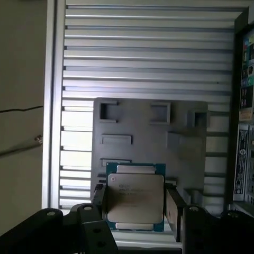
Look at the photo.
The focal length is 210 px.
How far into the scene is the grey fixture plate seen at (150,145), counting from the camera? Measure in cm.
40.3 centimetres
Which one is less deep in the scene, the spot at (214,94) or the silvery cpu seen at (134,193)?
the silvery cpu seen at (134,193)
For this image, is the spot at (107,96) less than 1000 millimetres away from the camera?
yep
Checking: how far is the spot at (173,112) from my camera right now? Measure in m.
0.402 metres
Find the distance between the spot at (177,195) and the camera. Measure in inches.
5.5 inches
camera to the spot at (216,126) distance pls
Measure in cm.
40.7 centimetres
